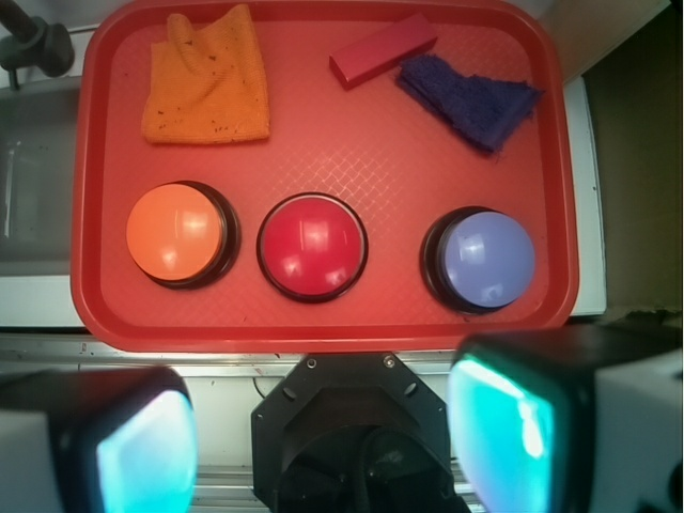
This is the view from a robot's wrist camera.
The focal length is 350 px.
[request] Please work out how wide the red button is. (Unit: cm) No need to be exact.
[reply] approximately 8 cm
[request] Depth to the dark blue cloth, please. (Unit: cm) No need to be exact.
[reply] approximately 28 cm
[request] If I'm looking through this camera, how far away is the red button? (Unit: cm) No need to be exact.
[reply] approximately 26 cm
